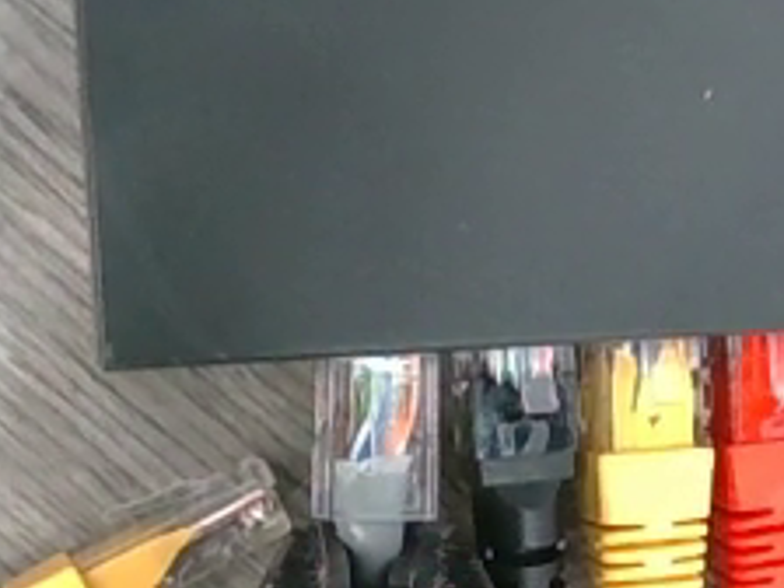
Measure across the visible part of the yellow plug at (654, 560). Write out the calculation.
Actual span ≈ 1.2 cm
Edge pixels: (593, 560), (705, 560)
Apparent span = 705 - 593 = 112 px
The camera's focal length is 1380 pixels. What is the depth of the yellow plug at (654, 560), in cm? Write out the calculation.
Distance from the camera = focal length · actual span / apparent span = 1380 · 1.2 / 112 = 14.8 cm
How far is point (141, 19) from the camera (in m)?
0.12
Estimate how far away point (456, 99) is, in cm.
12.8
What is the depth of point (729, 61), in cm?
13.4
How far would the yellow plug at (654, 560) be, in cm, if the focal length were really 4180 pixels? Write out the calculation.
Distance from the camera = focal length · actual span / apparent span = 4180 · 1.2 / 112 = 44.8 cm
